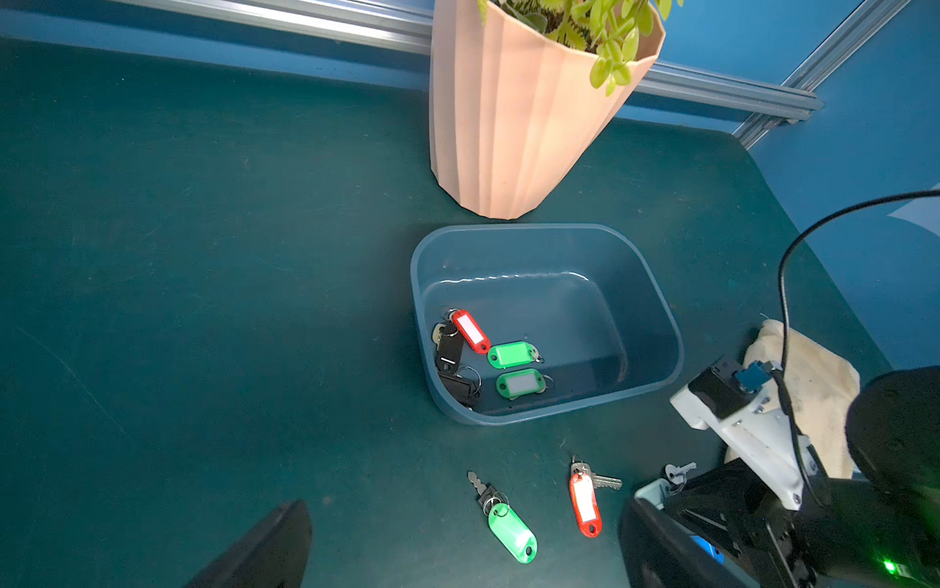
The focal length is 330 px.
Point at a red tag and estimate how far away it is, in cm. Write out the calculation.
Position in the image: (470, 331)
Endpoints: (455, 310), (487, 352)
Span in the image = √((487 − 455)² + (352 − 310)²) = 53 px
True span ≈ 4.8 cm
Depth = focal length × true span / span in the image = 330 × 4.8 / 53 = 29.9 cm
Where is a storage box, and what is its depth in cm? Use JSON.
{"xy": [662, 315], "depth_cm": 31.9}
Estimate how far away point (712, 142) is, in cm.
58.0
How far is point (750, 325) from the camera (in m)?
0.423
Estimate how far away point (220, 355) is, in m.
0.253
